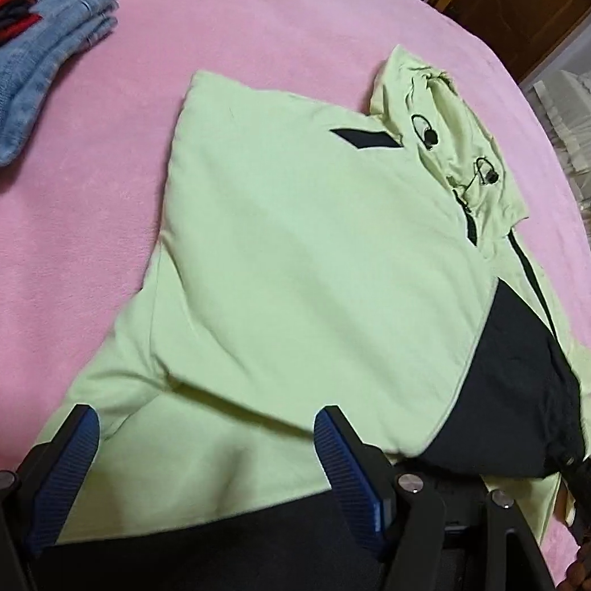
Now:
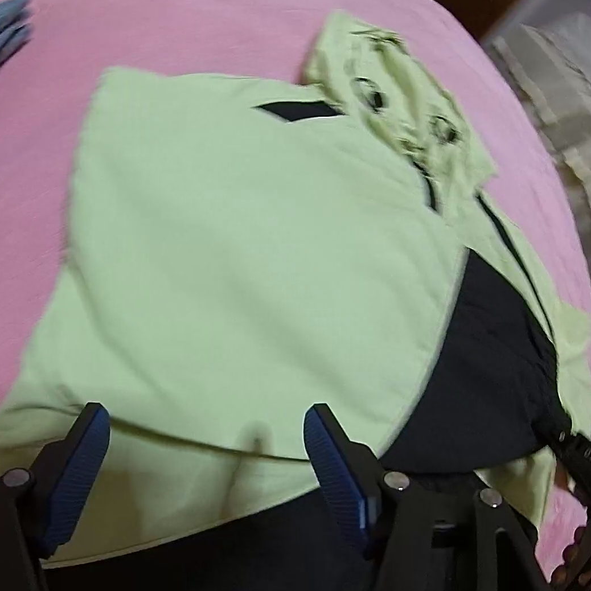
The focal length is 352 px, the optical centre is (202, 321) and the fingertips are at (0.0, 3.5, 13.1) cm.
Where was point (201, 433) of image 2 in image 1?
[281, 411]
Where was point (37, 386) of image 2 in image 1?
[128, 355]
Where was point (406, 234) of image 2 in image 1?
[448, 261]
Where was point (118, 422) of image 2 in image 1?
[208, 395]
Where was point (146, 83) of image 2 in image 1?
[235, 92]
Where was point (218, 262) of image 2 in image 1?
[296, 263]
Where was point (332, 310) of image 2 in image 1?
[386, 318]
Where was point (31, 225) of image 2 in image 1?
[121, 206]
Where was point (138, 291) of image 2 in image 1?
[230, 279]
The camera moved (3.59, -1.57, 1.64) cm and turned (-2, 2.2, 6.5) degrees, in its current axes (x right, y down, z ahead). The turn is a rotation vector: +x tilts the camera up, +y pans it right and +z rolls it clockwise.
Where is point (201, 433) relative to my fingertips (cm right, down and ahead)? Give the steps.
Same point in image 1: (281, 411)
Lens distortion: small
Without the rotation = (281, 411) rotated by (2, -2.2, -6.5) degrees = (275, 389)
Disparity in x = 275 - 201 = 74 px
Pixels from centre = 275 - 202 = 73 px
Depth = (focal length * move right - pixels from centre * move ahead) / disparity = (352 * 3.59 - 73 * 1.64) / 74 = (1263.68 - 119.72) / 74 = 1143.96 / 74 = 15.5 cm
Right of the camera ~ -0.1 cm
Down from the camera ~ 5.1 cm
From the fingertips = (right, down, depth) - fingertips = (-0.1, 5.1, 15.5) - (0.0, 3.5, 13.1) = (-0.1, 1.6, 2.4) cm
Between the fingers? no
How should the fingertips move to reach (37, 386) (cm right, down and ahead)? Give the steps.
Same point in image 1: (128, 355)
Lens distortion: too large to triangulate
Depth ~ 14.5 cm
Right of the camera ~ -7.5 cm
Down from the camera ~ 3.0 cm
From the fingertips = (right, down, depth) - fingertips = (-7.5, 3.0, 14.5) - (0.0, 3.5, 13.1) = (-7.5, -0.5, 1.4) cm
Between the fingers? no
